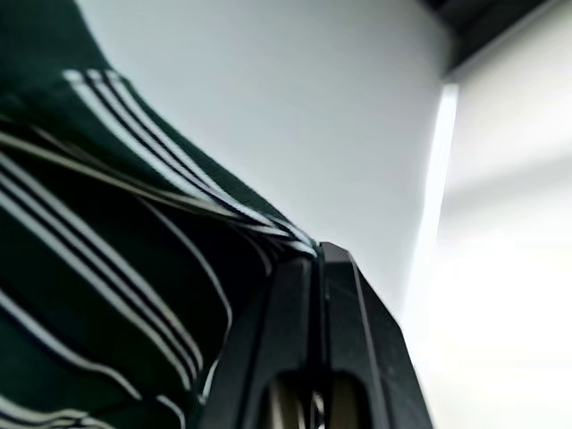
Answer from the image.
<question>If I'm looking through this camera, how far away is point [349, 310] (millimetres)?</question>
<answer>Approximately 64 millimetres.</answer>
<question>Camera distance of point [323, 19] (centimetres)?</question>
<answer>88.9 centimetres.</answer>
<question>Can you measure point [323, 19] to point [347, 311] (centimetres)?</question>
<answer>Looks like 109.6 centimetres.</answer>
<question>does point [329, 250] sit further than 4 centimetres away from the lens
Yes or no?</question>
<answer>yes</answer>
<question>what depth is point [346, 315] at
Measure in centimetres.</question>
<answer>Roughly 6.3 centimetres.</answer>
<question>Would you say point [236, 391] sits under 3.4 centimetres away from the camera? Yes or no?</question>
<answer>no</answer>
